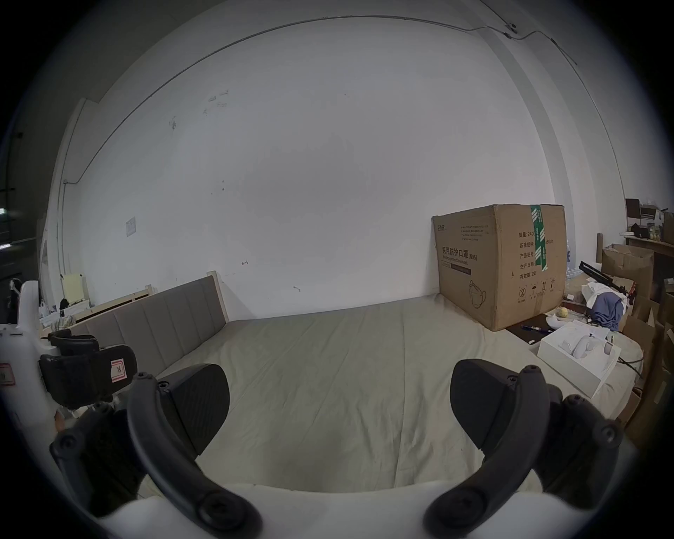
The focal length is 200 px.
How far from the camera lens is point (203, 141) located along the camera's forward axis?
1121 mm

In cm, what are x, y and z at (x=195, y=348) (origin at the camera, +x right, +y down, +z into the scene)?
(-78.1, 43.8, 87.1)

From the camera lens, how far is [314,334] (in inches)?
36.34

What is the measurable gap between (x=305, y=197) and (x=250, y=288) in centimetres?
70.3

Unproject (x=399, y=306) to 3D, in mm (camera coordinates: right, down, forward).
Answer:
(362, 212, 1107)

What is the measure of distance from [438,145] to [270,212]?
1192 mm

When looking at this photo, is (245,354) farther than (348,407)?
Yes

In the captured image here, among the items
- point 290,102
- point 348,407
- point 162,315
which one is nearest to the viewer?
point 348,407

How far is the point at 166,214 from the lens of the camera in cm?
122.5

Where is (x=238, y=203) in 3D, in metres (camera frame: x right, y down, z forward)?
(-0.653, -0.447, 1.188)

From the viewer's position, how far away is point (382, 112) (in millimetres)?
1036

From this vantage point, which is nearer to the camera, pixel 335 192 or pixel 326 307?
pixel 335 192

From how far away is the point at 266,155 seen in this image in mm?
1129

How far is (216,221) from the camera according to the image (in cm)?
121.4

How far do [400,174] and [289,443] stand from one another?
4.445 feet

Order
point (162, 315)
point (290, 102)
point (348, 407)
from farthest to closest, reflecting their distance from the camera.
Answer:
point (290, 102)
point (162, 315)
point (348, 407)

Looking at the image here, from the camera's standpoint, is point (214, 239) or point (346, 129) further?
point (214, 239)

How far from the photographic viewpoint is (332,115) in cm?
106.3

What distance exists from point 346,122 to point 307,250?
2.888ft

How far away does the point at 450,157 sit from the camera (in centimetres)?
105.4

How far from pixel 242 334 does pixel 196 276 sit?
0.68 meters

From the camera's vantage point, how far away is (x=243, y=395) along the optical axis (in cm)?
51.9

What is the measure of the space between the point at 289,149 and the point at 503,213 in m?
1.22
